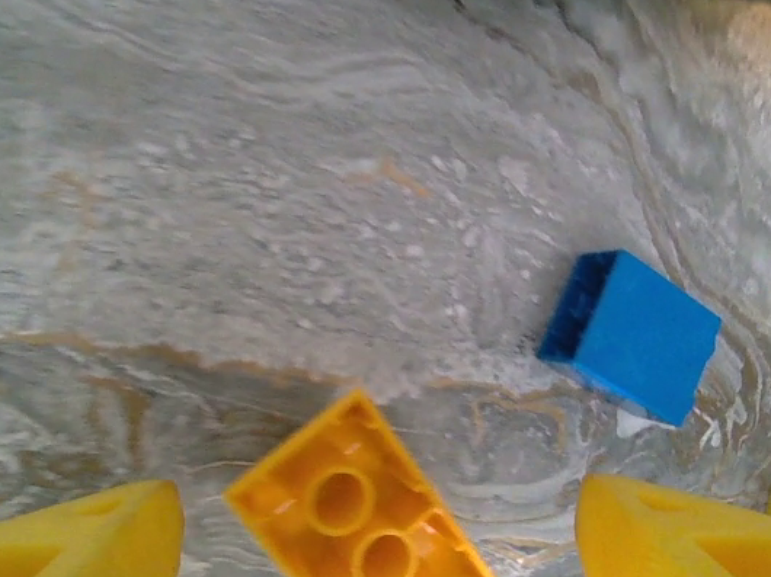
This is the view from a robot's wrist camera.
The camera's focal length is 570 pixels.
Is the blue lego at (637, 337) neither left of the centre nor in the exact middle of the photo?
yes
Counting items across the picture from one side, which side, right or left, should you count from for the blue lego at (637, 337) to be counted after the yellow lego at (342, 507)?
left
